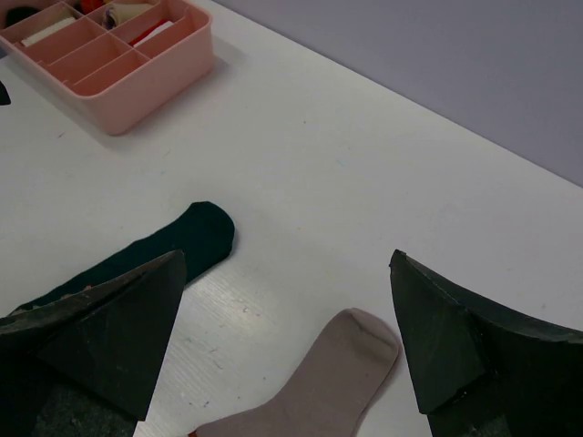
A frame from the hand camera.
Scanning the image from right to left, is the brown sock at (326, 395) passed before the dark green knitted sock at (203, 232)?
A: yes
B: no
A

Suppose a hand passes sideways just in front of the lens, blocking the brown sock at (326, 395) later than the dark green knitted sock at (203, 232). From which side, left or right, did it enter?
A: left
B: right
A

